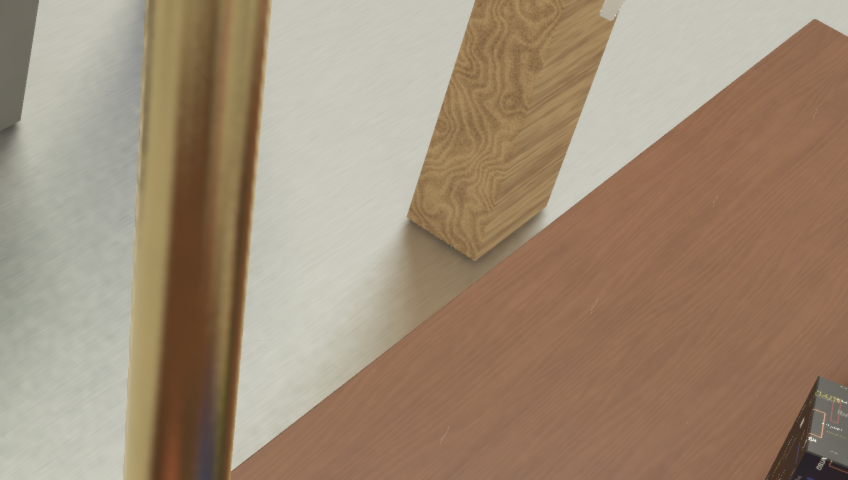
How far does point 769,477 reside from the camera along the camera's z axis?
1.15 m

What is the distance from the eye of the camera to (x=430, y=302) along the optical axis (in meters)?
2.44

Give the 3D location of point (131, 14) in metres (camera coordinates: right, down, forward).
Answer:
(-0.425, -0.327, 2.784)

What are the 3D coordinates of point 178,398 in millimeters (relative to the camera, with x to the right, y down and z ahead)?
(-114, 73, 887)

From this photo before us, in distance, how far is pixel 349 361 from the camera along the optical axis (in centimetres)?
231.8

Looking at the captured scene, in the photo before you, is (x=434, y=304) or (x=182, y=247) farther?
(x=434, y=304)

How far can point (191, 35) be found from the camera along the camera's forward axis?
0.78 meters

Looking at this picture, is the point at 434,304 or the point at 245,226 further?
the point at 434,304

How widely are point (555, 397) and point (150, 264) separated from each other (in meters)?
0.56

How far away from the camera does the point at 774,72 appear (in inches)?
71.08

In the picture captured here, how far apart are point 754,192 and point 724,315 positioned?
18.4 cm

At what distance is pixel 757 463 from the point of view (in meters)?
1.36

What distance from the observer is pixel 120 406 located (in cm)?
216.1

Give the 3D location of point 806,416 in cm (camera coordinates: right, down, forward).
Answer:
(22.0, 10.2, 110.3)

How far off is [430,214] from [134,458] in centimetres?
163.4

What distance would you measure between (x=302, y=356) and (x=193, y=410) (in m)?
1.41

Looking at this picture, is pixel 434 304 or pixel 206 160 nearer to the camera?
pixel 206 160

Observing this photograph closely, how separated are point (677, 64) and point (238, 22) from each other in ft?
7.70

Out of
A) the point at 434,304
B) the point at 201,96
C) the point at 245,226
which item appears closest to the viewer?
the point at 201,96

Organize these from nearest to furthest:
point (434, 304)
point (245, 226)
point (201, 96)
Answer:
point (201, 96), point (245, 226), point (434, 304)

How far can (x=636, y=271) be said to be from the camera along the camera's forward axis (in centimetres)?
150.4

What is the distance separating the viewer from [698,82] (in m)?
3.05

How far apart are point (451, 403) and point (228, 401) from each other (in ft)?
1.45
